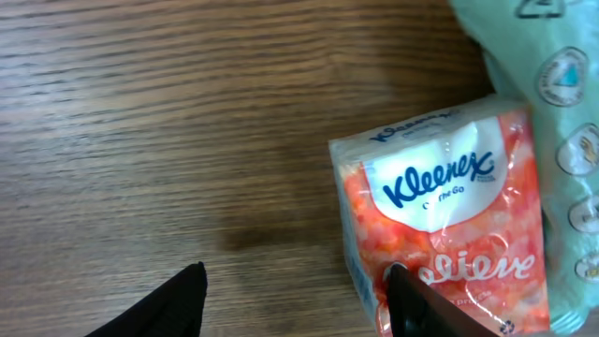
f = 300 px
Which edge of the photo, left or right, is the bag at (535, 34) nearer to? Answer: Right.
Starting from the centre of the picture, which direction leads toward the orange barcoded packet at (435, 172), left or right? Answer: Right.
